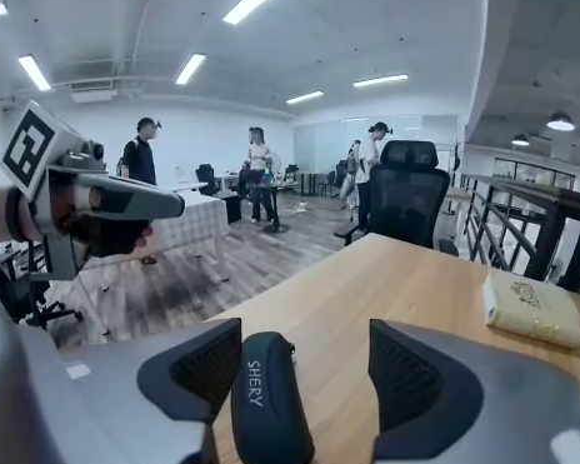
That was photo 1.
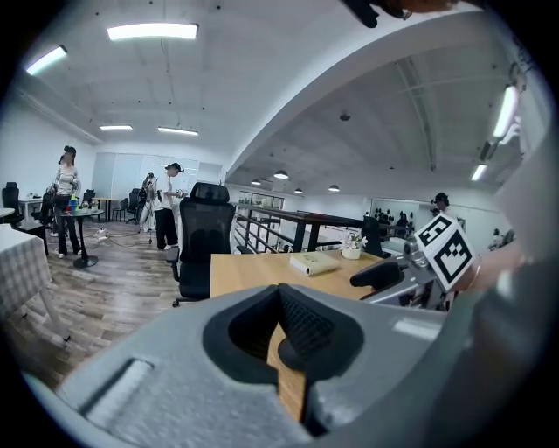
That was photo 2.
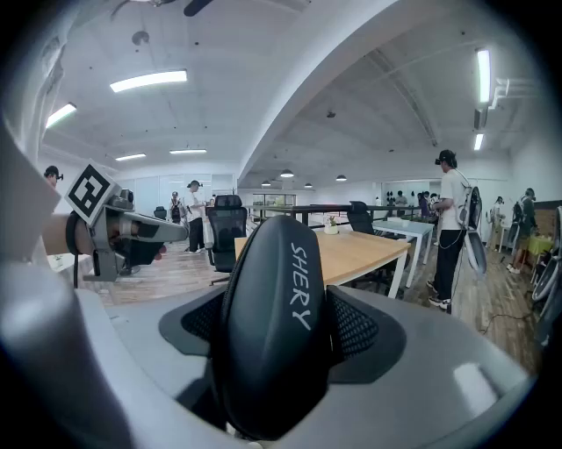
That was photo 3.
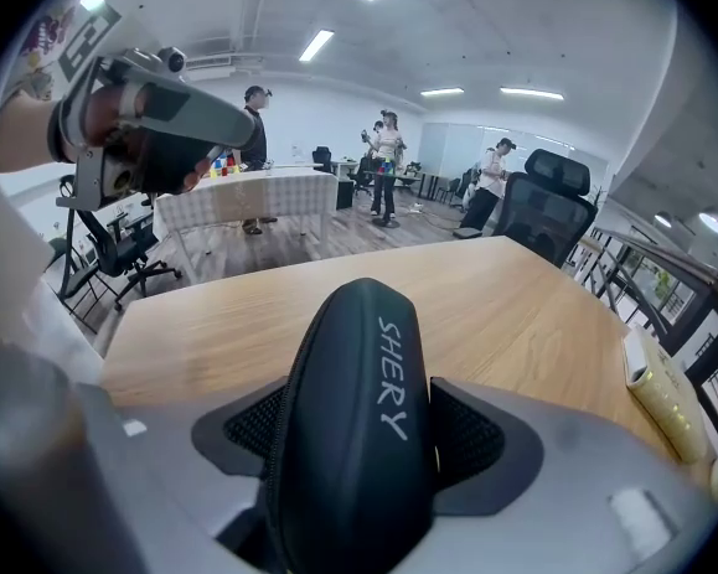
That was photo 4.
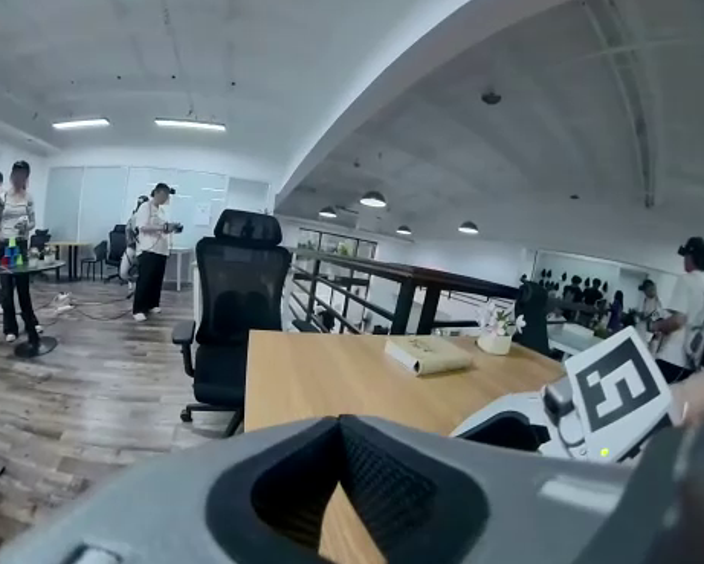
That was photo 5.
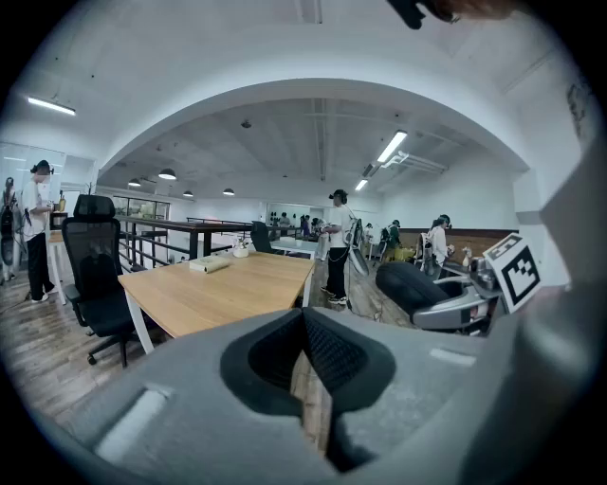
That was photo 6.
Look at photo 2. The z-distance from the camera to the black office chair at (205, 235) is 114 cm.
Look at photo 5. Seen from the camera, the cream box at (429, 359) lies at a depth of 55 cm.
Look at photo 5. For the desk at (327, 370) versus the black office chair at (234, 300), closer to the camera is the desk.
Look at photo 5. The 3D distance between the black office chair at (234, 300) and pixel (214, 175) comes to 445 cm.
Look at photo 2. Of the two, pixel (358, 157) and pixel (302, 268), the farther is pixel (358, 157).
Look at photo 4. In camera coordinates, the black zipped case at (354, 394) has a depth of 7 cm.
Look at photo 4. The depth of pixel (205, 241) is 201 cm.
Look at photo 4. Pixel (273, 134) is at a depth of 344 cm.
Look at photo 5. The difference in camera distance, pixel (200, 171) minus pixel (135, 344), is 244 cm.
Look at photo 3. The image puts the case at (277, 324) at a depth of 6 cm.
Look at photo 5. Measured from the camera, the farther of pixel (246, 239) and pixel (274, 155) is pixel (274, 155).
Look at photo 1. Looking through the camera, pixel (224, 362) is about 7 cm away.
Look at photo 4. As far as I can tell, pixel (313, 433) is 7 cm from the camera.
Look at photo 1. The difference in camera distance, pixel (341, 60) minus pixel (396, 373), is 338 cm.
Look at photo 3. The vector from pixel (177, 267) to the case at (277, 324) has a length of 283 cm.
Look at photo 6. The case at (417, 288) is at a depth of 16 cm.
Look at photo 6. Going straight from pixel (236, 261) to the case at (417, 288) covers 109 cm.
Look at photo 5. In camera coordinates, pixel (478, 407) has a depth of 42 cm.
